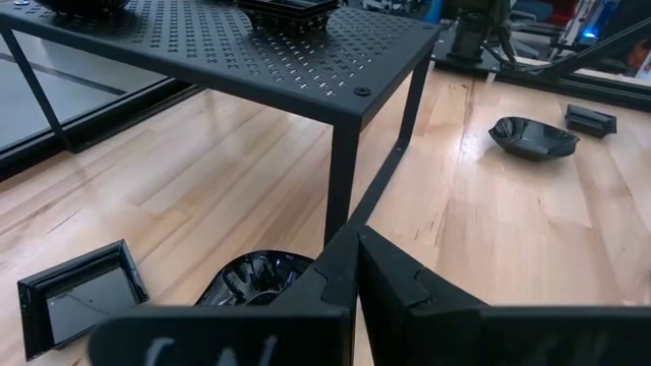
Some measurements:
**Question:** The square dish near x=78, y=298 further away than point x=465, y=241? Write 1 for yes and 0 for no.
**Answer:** 0

